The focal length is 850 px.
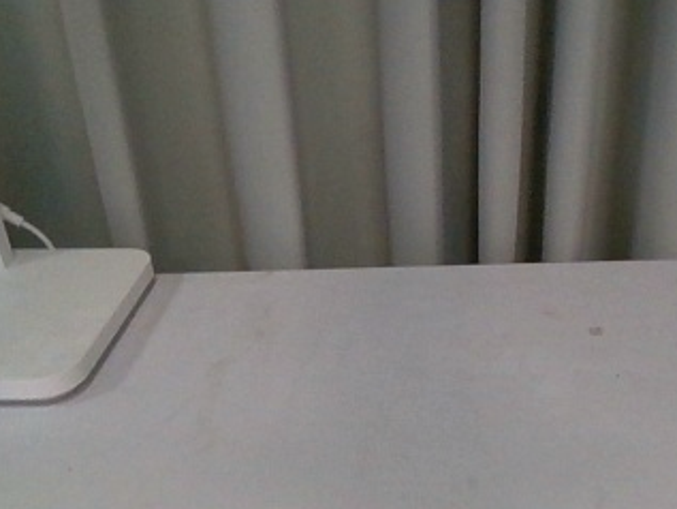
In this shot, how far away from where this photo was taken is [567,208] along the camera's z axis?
1.899 feet

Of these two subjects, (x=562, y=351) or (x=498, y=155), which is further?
(x=498, y=155)

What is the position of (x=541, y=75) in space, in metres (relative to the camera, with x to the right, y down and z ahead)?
(0.134, -0.117, 0.565)

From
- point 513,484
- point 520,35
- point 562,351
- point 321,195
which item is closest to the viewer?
point 513,484

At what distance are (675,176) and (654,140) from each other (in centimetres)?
2.8

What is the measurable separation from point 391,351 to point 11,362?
0.661 ft

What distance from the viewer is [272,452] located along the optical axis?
0.401 meters

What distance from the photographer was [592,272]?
0.544 meters

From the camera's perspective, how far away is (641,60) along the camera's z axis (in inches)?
21.69

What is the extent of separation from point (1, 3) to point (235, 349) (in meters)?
0.286

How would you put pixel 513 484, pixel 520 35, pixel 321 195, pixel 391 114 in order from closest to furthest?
pixel 513 484
pixel 520 35
pixel 391 114
pixel 321 195

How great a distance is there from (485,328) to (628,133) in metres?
0.187

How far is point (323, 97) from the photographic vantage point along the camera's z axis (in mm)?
589

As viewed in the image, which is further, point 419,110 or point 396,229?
point 396,229

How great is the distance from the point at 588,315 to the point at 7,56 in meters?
0.419

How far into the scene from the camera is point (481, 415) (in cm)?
41.3

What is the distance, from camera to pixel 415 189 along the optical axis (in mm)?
591

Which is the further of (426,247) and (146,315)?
(426,247)

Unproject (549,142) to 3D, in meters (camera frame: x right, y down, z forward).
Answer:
(0.144, -0.076, 0.575)

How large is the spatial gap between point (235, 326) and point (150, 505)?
0.514ft

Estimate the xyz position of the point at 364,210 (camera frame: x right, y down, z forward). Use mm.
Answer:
(20, -31, 624)

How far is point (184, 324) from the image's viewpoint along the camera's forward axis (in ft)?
1.709

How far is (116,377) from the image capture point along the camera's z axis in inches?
18.65
